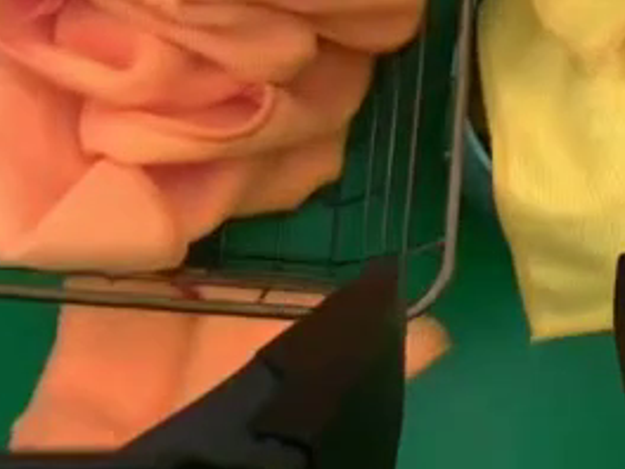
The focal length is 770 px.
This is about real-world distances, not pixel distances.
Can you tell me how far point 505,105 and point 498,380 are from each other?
0.519 feet

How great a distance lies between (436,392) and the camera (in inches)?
14.38

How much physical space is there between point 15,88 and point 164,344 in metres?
0.12

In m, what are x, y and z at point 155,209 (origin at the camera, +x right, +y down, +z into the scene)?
(-0.054, -0.009, 0.285)

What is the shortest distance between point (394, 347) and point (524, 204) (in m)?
0.17

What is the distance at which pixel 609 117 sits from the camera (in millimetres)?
249

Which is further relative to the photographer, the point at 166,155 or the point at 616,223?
the point at 166,155

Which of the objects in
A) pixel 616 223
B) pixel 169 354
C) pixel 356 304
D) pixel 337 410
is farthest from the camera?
pixel 169 354

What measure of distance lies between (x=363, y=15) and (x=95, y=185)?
0.11 metres

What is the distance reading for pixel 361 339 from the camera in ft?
0.26

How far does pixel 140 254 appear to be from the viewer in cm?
27.9

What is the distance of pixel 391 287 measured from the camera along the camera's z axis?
0.308 ft

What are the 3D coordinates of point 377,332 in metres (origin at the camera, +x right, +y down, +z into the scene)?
(0.007, 0.010, 0.082)

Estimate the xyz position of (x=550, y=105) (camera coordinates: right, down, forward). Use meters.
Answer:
(0.081, -0.044, 0.252)

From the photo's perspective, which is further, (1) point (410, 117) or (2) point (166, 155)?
(1) point (410, 117)

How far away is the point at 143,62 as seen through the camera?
0.956 feet

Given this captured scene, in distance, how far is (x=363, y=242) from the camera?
1.202 feet

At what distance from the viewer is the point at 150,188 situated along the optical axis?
29.3 centimetres

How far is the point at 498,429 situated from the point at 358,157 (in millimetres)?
146

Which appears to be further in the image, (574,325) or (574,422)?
(574,422)

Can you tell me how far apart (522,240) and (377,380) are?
0.19 m

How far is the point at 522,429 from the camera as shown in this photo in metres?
0.36

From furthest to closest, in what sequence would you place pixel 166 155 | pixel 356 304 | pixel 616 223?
1. pixel 166 155
2. pixel 616 223
3. pixel 356 304
